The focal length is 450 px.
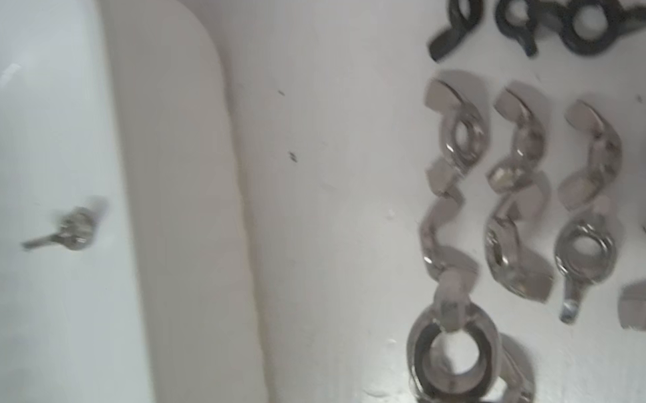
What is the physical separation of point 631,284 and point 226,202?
5.76 inches

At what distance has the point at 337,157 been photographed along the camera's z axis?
0.176 m

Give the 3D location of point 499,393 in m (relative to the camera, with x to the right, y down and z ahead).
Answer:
(0.063, 0.063, 0.157)

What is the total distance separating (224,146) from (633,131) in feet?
0.486

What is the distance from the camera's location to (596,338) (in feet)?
0.465

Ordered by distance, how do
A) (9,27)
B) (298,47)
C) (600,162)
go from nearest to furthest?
(600,162) < (298,47) < (9,27)

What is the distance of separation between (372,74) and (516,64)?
0.173 ft

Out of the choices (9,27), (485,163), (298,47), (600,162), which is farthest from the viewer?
(9,27)

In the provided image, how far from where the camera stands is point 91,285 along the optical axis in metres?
0.239

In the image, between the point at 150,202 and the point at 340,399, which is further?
the point at 340,399

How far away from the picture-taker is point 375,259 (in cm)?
17.3

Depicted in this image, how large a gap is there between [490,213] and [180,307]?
0.104 m

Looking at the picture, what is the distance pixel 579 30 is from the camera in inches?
5.14

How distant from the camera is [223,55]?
0.193 metres

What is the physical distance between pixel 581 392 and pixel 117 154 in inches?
6.36

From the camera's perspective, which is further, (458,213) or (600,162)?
(458,213)

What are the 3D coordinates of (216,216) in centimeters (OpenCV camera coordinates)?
(-3.7, 0.4, 17.5)

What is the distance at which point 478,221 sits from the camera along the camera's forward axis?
15.4 cm

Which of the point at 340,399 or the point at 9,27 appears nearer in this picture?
the point at 340,399

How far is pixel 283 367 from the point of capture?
19.6cm

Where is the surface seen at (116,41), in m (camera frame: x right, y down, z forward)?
(-0.058, -0.044, 0.137)

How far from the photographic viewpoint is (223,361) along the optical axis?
0.558ft

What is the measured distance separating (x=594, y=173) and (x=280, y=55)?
0.407ft
